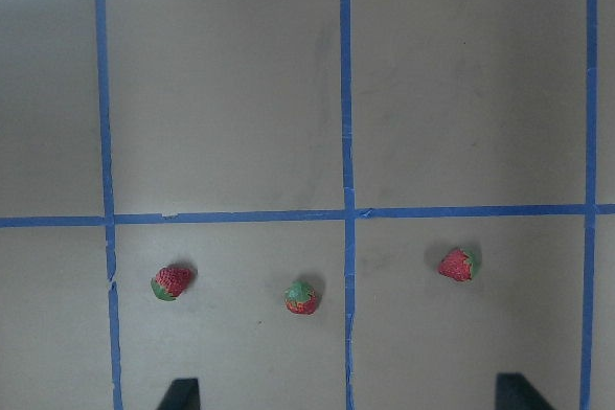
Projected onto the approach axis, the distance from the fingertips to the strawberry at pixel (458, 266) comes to 29.6 centimeters.
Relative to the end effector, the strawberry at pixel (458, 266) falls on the right.
